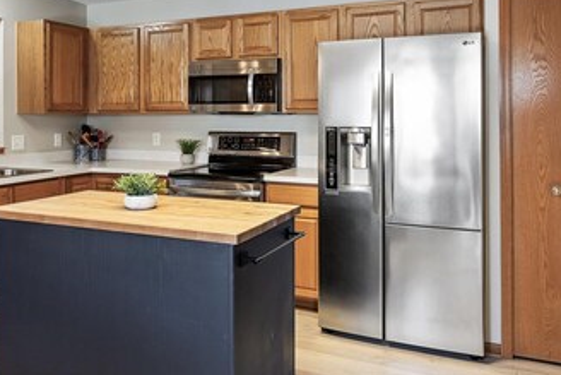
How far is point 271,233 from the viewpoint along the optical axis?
2302 millimetres

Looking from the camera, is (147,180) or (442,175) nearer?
(147,180)

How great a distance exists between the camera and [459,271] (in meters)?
3.13

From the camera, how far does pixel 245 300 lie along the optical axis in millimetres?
2081

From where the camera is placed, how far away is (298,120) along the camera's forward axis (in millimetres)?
4382

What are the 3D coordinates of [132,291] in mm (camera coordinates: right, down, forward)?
(-592, 407, 2143)

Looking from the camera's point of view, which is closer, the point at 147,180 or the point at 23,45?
the point at 147,180

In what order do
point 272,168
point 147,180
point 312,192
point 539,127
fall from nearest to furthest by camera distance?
point 147,180 → point 539,127 → point 312,192 → point 272,168

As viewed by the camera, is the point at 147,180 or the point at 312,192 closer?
the point at 147,180

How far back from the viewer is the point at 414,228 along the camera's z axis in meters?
3.19

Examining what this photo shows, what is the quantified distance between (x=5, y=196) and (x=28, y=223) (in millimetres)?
1562

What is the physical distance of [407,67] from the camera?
3.08 metres

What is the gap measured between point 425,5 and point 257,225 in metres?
2.39

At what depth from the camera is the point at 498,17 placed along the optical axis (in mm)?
2968

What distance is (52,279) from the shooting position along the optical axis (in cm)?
230

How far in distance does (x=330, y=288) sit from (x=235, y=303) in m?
1.57

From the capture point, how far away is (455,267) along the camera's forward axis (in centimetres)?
313

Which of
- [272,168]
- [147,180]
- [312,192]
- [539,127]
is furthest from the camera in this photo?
[272,168]

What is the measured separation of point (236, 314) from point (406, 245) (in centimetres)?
152

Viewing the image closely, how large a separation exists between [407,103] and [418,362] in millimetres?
1474

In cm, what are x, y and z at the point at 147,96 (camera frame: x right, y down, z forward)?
(-119, -82, 462)

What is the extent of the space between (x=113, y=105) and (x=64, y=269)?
279 centimetres

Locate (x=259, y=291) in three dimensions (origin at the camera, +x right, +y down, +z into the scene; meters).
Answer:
(-0.09, 0.41, 2.20)
